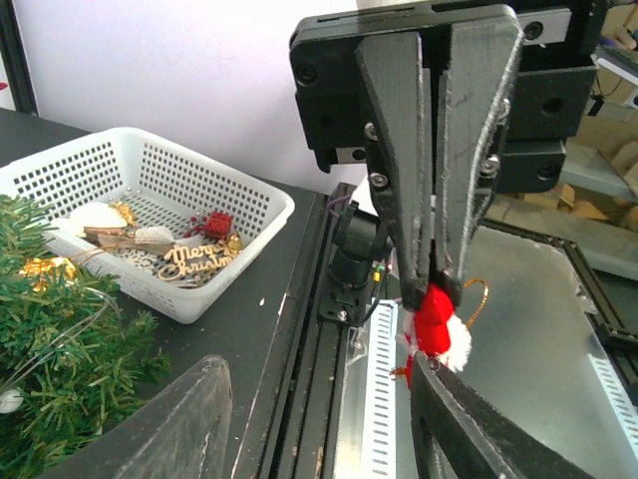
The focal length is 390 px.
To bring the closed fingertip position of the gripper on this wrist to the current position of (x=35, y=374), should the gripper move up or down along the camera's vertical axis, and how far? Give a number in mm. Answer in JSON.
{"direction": "down", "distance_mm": 39}

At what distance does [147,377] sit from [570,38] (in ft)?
1.035

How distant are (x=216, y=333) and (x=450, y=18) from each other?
18.61 inches

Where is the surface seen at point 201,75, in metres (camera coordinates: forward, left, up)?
(0.782, 0.237, 0.335)

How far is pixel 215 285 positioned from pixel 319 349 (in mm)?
178

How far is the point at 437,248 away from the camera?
0.090 metres

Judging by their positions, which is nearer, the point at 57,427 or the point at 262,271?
the point at 57,427

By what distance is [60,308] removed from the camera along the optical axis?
22.2 centimetres

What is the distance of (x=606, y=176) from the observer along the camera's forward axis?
6.546 ft

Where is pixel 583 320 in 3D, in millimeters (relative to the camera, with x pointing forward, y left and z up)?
(703, -478, -142)

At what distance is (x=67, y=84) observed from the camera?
829 millimetres

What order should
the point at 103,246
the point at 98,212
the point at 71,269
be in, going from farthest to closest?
the point at 98,212, the point at 103,246, the point at 71,269

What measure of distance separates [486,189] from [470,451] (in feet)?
0.322

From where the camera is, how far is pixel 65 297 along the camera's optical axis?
0.721 ft

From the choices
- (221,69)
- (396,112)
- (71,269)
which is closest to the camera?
(396,112)

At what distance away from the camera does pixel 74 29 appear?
759 millimetres

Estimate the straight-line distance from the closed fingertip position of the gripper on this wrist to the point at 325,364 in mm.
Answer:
440

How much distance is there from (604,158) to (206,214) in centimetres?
238.4

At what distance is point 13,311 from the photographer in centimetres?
20.1

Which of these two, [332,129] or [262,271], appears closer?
[332,129]

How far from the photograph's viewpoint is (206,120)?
0.837 m

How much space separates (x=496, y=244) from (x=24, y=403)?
2.702 feet

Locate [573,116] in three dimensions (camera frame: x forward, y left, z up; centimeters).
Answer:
(13.5, -8.8, 4.4)

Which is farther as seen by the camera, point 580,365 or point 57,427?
point 580,365

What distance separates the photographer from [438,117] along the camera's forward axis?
0.339ft

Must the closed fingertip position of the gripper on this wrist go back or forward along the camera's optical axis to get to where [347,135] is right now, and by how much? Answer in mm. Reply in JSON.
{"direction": "forward", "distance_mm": 63}

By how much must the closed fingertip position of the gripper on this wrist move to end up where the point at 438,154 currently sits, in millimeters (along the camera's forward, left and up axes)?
(4, -29, 55)
